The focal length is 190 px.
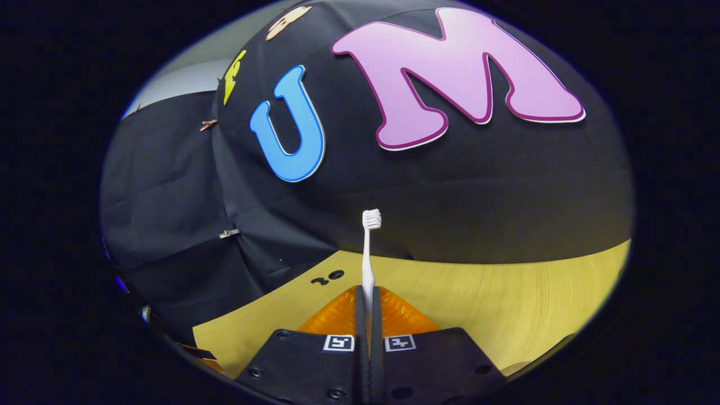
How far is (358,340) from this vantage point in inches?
2.60

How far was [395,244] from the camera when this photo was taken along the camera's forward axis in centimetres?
44.5

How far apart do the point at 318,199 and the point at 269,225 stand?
37.9 centimetres

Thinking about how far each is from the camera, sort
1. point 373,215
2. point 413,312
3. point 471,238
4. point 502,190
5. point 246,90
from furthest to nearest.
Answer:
1. point 246,90
2. point 471,238
3. point 502,190
4. point 373,215
5. point 413,312

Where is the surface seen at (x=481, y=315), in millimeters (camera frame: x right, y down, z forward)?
(203, 208, 202)

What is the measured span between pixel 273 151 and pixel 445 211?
489 millimetres

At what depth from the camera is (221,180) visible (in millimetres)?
784

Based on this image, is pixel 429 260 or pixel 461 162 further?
pixel 429 260

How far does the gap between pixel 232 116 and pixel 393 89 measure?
698 mm

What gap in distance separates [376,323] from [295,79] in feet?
1.63

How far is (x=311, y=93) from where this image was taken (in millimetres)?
307

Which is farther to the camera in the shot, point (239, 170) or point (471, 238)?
point (239, 170)

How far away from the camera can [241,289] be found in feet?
2.67

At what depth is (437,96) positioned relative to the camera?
0.20m

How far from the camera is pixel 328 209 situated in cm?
50.0

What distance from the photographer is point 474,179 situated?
0.24 meters

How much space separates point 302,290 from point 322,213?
0.872ft

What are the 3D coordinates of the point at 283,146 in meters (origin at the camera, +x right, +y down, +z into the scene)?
(-0.214, -0.192, 0.441)

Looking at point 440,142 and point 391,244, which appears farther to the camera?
point 391,244

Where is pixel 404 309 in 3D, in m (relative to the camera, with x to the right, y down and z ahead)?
(0.027, 0.072, 0.095)

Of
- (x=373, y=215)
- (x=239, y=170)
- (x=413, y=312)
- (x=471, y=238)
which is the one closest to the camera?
(x=413, y=312)

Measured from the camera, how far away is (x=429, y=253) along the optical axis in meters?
0.39

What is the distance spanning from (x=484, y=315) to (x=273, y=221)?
78.9 cm
